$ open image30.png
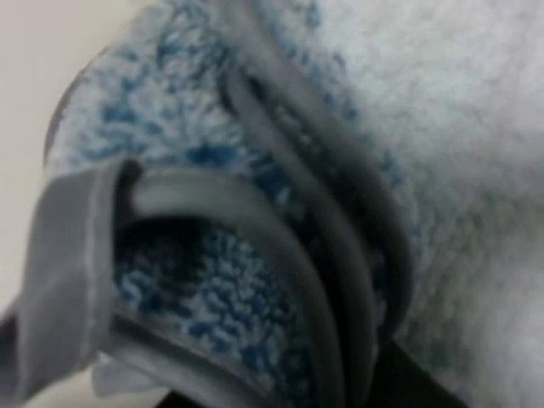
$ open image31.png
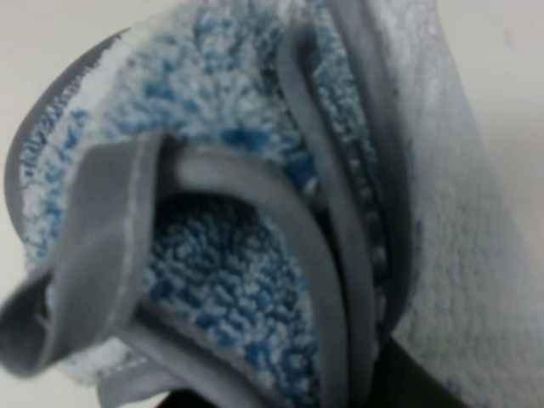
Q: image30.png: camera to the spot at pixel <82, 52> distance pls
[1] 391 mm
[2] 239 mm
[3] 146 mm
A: 3
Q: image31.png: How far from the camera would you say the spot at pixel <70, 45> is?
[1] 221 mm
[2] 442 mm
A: 1
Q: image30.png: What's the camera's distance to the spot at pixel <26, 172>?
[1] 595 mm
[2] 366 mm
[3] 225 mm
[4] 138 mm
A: 4
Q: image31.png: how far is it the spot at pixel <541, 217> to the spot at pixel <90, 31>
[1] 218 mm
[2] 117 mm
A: 1
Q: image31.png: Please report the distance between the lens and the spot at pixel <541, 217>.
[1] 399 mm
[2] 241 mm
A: 2
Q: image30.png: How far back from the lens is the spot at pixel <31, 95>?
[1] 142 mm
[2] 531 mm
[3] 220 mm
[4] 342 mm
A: 1
